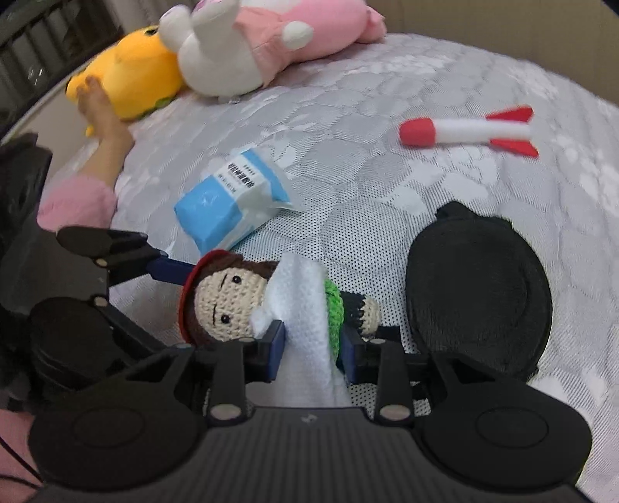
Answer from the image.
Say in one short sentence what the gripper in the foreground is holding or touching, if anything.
The gripper's jaws are at the white cloth draped over the doll.
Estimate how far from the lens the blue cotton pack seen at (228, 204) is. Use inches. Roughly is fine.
Approximately 9 in
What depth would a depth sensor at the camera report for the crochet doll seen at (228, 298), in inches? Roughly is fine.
Approximately 7 in
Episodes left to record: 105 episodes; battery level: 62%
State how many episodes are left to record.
105 episodes
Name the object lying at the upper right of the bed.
A red-and-white toy rocket
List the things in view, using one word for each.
doll, cloth, packet, rocket, pouch, plushies, foot, bed, gripper
